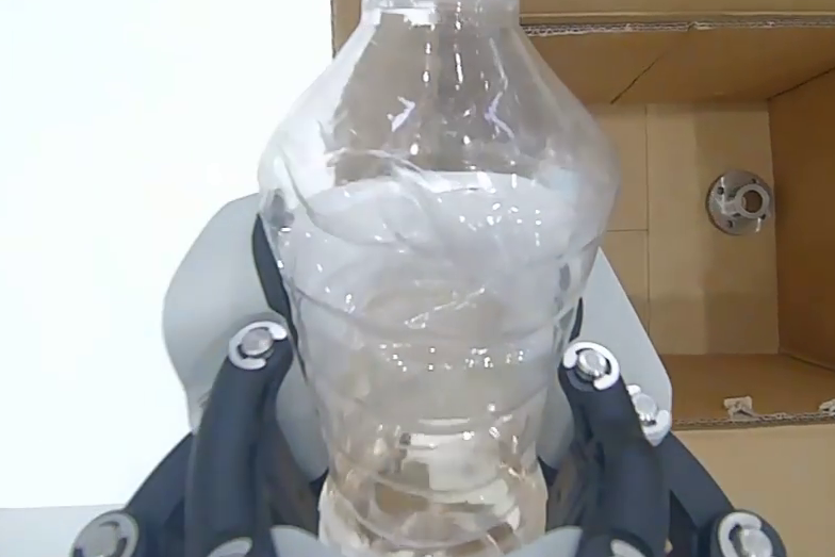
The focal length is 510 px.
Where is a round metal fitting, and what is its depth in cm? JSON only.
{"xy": [741, 198], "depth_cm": 44.7}
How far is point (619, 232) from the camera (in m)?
0.453
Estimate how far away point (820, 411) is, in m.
0.307
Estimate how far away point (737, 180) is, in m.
0.450
